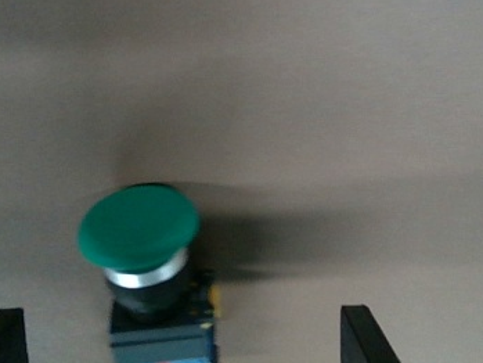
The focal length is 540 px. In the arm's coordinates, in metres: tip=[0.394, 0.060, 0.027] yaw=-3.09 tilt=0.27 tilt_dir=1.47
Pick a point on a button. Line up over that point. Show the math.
Button: at (143, 299)
Going straight down, the gripper lands at: (185, 288)
Gap right in the image ~ -0.013 m
Gap up in the image ~ 0.000 m
Image right, in the arm's axes = (cos(yaw), sin(yaw)) = (cos(-3.09), sin(-3.09)) = (-0.999, -0.052)
Image up, in the arm's axes = (-sin(yaw), cos(yaw)) = (0.052, -0.999)
Move = gap right * image right + gap up * image up = -0.013 * (-0.999, -0.052) + 0.000 * (0.052, -0.999) = (0.013, 0.001) m
Target = tip + move = (0.394, 0.060) + (0.013, 0.001) = (0.407, 0.061) m
Distance to move = sqrt(0.013**2 + 0.001**2) = 0.013 m
Already lined up (within 0.02 m)? 0.013 < 0.02, so yes
